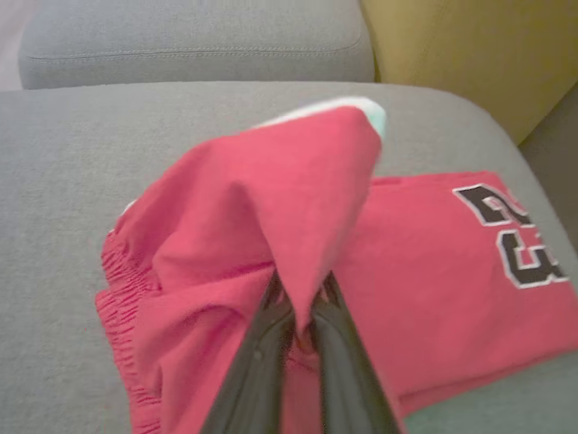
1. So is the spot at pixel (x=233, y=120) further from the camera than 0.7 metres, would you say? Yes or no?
No
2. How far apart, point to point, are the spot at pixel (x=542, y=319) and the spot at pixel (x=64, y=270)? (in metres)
0.334
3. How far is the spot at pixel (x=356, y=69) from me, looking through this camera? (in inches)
19.0
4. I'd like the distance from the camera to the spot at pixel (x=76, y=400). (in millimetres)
165
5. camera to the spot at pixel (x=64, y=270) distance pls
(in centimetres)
20.5
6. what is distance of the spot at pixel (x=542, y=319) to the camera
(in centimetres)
19.0
